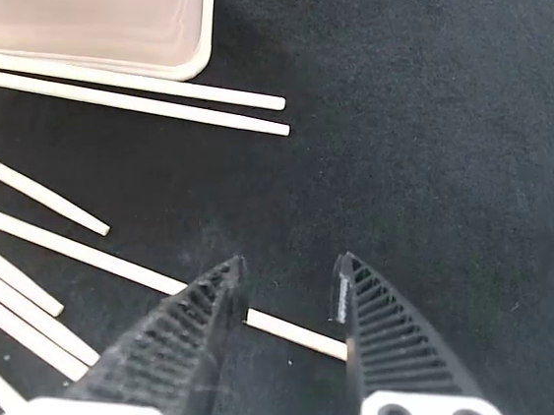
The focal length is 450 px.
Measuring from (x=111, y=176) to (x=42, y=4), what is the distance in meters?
0.067

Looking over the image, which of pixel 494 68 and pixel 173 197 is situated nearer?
pixel 173 197

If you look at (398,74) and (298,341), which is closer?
(298,341)

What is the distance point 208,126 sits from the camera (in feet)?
0.652

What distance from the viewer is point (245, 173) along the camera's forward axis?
19.4 cm

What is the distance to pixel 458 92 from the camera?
22.0 centimetres

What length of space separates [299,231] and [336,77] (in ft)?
0.261

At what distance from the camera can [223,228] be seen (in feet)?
0.608

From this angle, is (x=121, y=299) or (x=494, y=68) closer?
(x=121, y=299)

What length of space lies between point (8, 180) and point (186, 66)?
8.8 cm

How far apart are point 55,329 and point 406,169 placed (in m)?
0.159

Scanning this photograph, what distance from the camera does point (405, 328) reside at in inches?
3.95

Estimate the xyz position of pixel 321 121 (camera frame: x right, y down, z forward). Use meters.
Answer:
(0.020, -0.040, 0.206)

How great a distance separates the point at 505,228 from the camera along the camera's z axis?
0.201 metres

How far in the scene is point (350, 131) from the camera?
0.206 meters

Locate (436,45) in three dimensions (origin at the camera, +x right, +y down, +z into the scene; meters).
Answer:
(0.081, -0.083, 0.227)

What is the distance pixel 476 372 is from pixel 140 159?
16.4 centimetres

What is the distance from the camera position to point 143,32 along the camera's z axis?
18.0 cm

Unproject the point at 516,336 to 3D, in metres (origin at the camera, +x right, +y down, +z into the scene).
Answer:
(0.100, 0.054, 0.187)

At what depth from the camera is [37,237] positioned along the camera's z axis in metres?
0.176

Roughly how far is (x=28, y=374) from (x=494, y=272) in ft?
0.619
